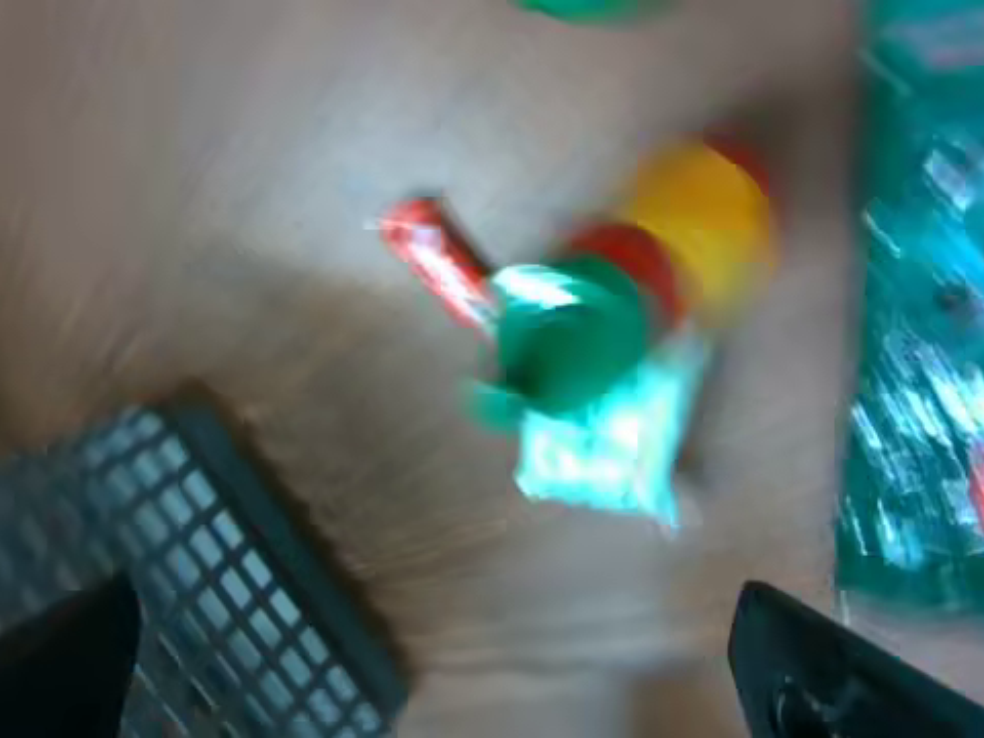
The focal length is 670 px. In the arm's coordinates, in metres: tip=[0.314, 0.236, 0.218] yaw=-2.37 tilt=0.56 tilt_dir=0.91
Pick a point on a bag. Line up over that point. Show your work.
Bag: pixel (974, 370)
Spot straight below the gripper: (684, 291)
Offset right in the image ≈ 0.089 m
Offset up in the image ≈ -0.035 m
Image right, in the arm's axes = (cos(yaw), sin(yaw)) = (cos(-2.37), sin(-2.37)) = (-0.717, -0.697)
Image up, in the arm's axes = (-sin(yaw), cos(yaw)) = (0.697, -0.717)
Move = offset right · image right + offset up · image up = 0.089 · (-0.717, -0.697) + (-0.035) · (0.697, -0.717) = (-0.088, -0.037) m
Target = tip + move = (0.314, 0.236) + (-0.088, -0.037) = (0.226, 0.199) m
Length of the move = √((-0.088)² + (-0.037)²) = 0.095 m
Lined up before moving (within 0.02 m)? 0.095 ≥ 0.02, so no
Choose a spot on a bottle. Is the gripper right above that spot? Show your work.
Bottle: pixel (575, 331)
Spot straight below the gripper: (684, 291)
Offset right in the image ≈ -0.021 m
Offset up in the image ≈ -0.006 m
Image right, in the arm's axes = (cos(yaw), sin(yaw)) = (cos(-2.37), sin(-2.37)) = (-0.717, -0.697)
Image up, in the arm's axes = (-sin(yaw), cos(yaw)) = (0.697, -0.717)
Move = offset right · image right + offset up · image up = -0.021 · (-0.717, -0.697) + (-0.006) · (0.697, -0.717) = (0.011, 0.019) m
Target = tip + move = (0.314, 0.236) + (0.011, 0.019) = (0.325, 0.255) m
Length of the move = √(0.011² + 0.019²) = 0.022 m
Lined up (within 0.02 m)? 0.022 ≥ 0.02, so no
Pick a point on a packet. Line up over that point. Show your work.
Packet: pixel (605, 439)
Spot straight below the gripper: (684, 291)
Offset right in the image ≈ -0.030 m
Offset up in the image ≈ -0.097 m
Image right, in the arm's axes = (cos(yaw), sin(yaw)) = (cos(-2.37), sin(-2.37)) = (-0.717, -0.697)
Image up, in the arm's axes = (-sin(yaw), cos(yaw)) = (0.697, -0.717)
Move = offset right · image right + offset up · image up = -0.030 · (-0.717, -0.697) + (-0.097) · (0.697, -0.717) = (-0.046, 0.090) m
Target = tip + move = (0.314, 0.236) + (-0.046, 0.090) = (0.268, 0.326) m
Length of the move = √((-0.046)² + 0.090²) = 0.101 m
Lined up before moving (within 0.02 m)? 0.101 ≥ 0.02, so no
